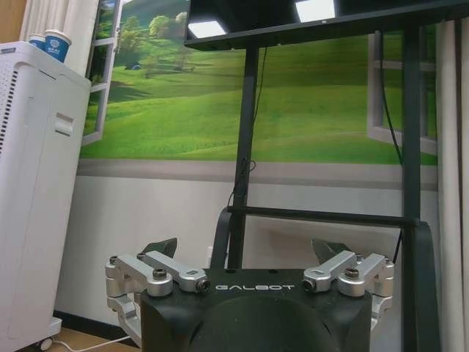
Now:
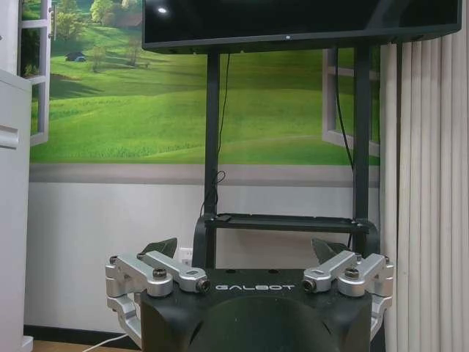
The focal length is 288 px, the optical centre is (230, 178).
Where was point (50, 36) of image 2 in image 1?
[115, 50]
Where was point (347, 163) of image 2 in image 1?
[397, 161]
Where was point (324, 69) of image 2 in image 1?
[369, 63]
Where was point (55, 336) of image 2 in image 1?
[82, 327]
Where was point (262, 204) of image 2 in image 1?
[298, 205]
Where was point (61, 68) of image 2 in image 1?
[120, 76]
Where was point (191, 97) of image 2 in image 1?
[231, 96]
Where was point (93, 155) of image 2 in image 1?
[137, 151]
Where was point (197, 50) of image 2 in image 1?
[235, 44]
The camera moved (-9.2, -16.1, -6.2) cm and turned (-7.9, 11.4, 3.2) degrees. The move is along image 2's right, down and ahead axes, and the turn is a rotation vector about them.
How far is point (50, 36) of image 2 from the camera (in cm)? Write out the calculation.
In image 1: (115, 50)
Lens distortion: small
Without the rotation = (115, 50) rotated by (7.9, -11.4, -3.2) degrees = (18, -10)
Parallax in y = -10 − 36 = -46 px
Pixels from centre = -10 − 178 = -188 px
Depth = (focal length × move down − pixels from centre × move ahead) / parallax = (288 × (-16.1) − (-188) × (-6.2)) / (-46) = (-4636.8 − 1165.6) / (-46) = -5802.4 / (-46) = 126.1 cm
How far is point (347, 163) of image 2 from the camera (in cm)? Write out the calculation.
In image 1: (397, 161)
Lens distortion: small
Without the rotation = (397, 161) rotated by (7.9, -11.4, -3.2) degrees = (328, 117)
Parallax in y = 117 − 163 = -46 px
Pixels from centre = 117 − 178 = -61 px
Depth = (focal length × move down − pixels from centre × move ahead) / parallax = (288 × (-16.1) − (-61) × (-6.2)) / (-46) = (-4636.8 − 378.2) / (-46) = -5015 / (-46) = 109.0 cm
